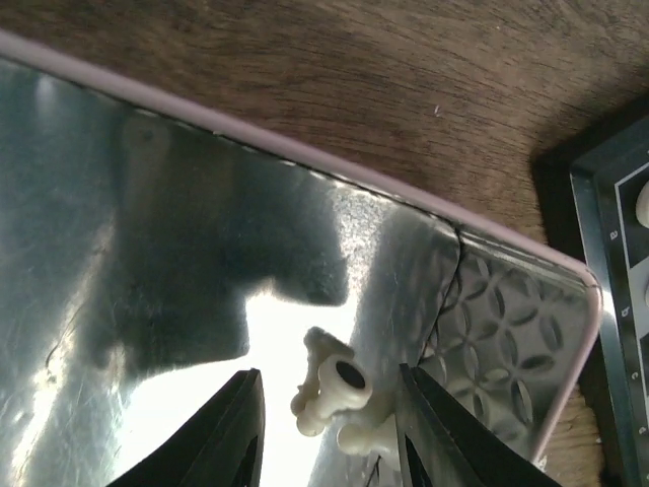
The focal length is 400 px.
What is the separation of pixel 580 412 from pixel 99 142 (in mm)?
206

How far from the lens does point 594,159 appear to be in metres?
0.116

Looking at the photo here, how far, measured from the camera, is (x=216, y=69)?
0.090 m

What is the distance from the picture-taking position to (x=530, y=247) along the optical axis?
0.249 feet

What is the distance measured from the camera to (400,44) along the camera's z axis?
102 millimetres

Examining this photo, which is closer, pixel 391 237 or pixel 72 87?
pixel 72 87

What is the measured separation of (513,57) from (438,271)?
66mm

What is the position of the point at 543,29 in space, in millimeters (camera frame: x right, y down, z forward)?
(63, -64, 116)

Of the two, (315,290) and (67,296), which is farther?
(315,290)

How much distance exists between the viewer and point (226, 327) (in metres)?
0.104

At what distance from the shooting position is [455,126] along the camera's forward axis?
11.4cm

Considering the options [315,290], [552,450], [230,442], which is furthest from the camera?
[552,450]

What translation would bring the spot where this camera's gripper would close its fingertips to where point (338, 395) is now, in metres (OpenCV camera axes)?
(0.002, 0.002, 0.004)

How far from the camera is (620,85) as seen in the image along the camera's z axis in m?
0.131

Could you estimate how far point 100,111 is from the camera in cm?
8.2

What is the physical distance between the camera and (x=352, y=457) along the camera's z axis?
5.18 inches

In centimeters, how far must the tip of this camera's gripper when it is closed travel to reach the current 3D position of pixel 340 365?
1.0

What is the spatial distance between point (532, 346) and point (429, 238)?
0.130ft

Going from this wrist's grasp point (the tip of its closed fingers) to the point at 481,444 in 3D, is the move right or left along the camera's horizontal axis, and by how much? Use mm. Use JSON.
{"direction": "right", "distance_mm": 21}

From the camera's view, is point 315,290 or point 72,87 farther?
point 315,290

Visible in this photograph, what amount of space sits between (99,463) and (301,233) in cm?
7.9

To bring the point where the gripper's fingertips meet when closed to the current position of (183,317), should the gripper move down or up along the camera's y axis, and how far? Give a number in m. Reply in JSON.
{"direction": "up", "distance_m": 0.017}

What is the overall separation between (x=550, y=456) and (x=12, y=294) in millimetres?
207

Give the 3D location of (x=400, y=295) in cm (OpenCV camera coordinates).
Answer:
(2.1, 1.5, 11.9)

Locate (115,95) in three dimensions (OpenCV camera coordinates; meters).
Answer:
(-0.044, -0.031, 0.081)

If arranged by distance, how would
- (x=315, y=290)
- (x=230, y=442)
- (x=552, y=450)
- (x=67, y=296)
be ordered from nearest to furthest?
(x=230, y=442) → (x=67, y=296) → (x=315, y=290) → (x=552, y=450)

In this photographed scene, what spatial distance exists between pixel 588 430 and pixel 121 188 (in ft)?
0.694
